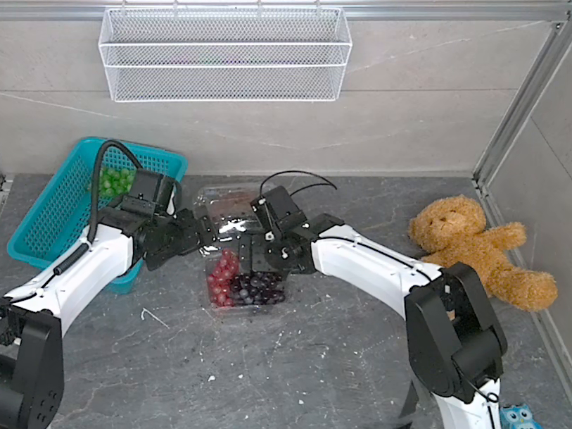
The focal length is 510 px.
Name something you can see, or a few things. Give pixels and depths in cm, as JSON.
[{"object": "white wire mesh shelf", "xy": [150, 61], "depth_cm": 95.5}]
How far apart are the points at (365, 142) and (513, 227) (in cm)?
36.4
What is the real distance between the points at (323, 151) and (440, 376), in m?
0.73
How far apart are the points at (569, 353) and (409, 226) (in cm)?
38.4
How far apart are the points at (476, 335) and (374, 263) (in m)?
0.14
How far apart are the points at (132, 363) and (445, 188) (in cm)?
82.7
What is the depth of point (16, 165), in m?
1.23
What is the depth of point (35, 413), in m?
0.49
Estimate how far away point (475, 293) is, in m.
0.57
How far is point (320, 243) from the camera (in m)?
0.70
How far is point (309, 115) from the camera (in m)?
1.13
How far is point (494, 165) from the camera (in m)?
1.21
